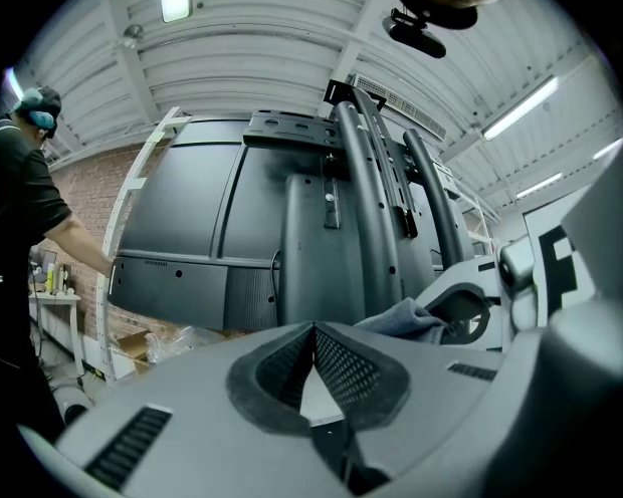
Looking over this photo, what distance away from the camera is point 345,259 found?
0.263m

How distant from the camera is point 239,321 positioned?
210mm

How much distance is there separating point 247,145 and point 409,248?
1.349 ft

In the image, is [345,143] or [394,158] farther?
[394,158]

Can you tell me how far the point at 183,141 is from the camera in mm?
305

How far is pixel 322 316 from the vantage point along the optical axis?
22.3 centimetres

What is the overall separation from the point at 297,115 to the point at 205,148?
25.9 centimetres

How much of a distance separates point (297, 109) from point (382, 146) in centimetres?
167.3

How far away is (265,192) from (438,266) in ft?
1.620

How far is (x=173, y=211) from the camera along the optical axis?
0.824 ft

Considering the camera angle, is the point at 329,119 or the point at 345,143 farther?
the point at 329,119

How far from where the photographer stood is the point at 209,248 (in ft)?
0.816

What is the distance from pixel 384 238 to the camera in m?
0.185

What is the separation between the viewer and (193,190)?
10.78 inches

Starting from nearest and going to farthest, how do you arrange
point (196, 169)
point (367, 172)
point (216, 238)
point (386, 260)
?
point (386, 260) < point (367, 172) < point (216, 238) < point (196, 169)

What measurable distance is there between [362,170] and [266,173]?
0.719 ft

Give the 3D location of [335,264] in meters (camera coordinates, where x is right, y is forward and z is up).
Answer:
(0.040, 0.256, -0.027)

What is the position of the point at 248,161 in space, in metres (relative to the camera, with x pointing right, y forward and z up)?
(-0.154, 0.325, 0.216)

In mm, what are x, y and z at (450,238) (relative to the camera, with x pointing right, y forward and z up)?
(285, 248, 21)

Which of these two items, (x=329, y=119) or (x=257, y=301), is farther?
(x=329, y=119)

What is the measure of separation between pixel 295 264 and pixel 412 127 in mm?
1928

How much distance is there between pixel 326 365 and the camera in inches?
3.31

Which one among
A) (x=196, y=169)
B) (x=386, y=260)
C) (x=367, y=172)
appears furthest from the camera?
(x=196, y=169)
